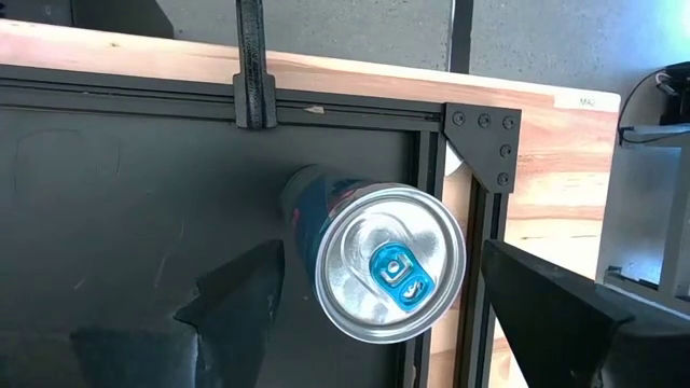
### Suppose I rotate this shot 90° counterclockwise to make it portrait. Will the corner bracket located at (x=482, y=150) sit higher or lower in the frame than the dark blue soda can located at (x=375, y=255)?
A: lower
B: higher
B

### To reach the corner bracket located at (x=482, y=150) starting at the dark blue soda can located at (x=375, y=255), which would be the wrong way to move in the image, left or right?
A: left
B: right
A

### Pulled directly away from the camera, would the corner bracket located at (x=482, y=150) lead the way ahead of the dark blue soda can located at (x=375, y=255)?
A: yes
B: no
A

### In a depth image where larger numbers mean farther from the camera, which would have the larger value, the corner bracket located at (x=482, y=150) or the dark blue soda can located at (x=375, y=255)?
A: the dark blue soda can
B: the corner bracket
B

